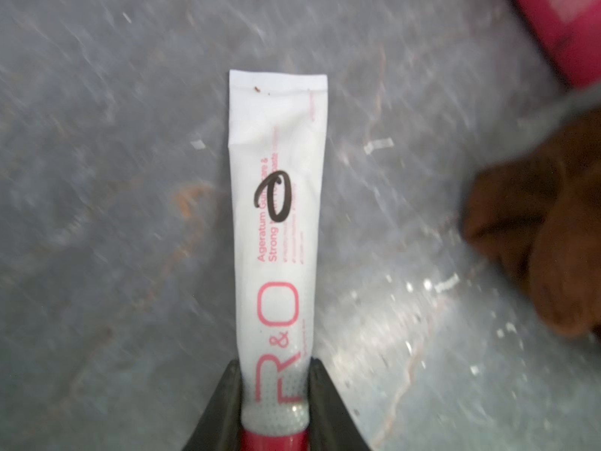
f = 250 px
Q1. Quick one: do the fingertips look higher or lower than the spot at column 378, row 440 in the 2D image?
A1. Higher

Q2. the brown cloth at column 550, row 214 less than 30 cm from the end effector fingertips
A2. Yep

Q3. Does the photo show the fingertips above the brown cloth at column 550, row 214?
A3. Nope

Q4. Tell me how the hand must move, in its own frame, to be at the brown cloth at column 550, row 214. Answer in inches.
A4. 4.8 in to the right, 1.7 in up, 1.5 in forward

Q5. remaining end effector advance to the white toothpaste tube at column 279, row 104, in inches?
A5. 2.9 in

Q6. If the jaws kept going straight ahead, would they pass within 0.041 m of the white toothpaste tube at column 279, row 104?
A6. Nope

